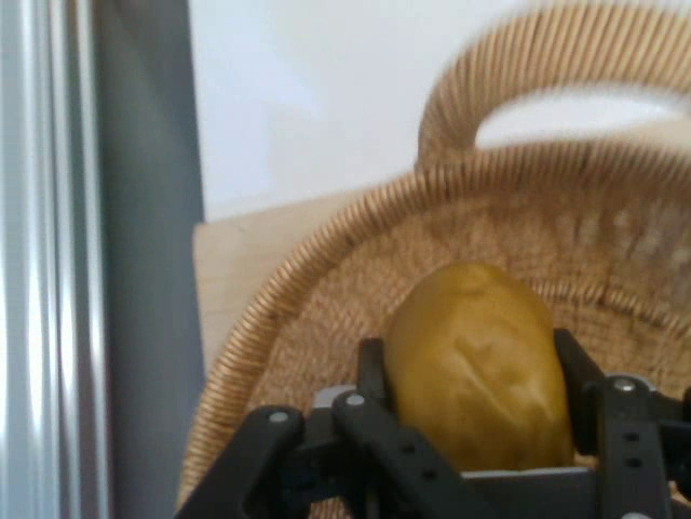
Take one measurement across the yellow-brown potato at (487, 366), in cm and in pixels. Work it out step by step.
Real size ≈ 4.0 cm
Edge pixels: (389, 381), (556, 357)
Size in pixels = √((556 − 389)² + (381 − 357)²) = 169 px
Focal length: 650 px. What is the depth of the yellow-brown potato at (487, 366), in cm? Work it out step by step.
Distance = focal length × real size ÷ size in pixels = 650 × 4.0 ÷ 169 = 15.4 cm
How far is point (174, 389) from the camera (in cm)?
50.0
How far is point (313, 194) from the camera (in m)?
0.335
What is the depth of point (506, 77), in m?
0.187
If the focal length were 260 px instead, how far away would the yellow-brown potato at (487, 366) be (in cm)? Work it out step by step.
Distance = focal length × real size ÷ size in pixels = 260 × 4.0 ÷ 169 = 6.2 cm
